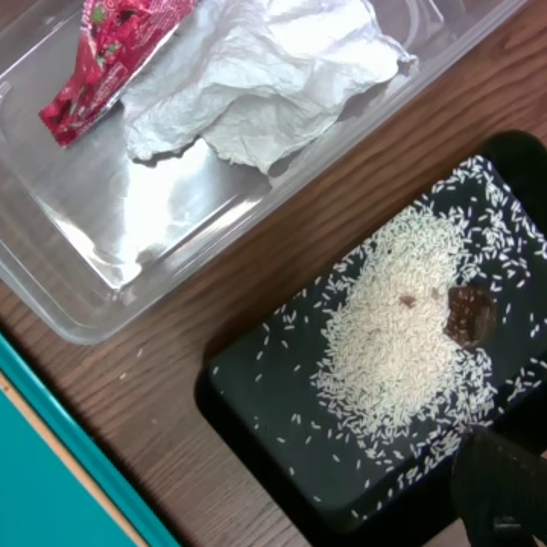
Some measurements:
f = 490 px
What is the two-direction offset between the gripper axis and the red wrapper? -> left: 5.3 cm, up: 8.3 cm
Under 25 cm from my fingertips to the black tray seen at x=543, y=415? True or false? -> false
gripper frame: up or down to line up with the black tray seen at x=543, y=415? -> down
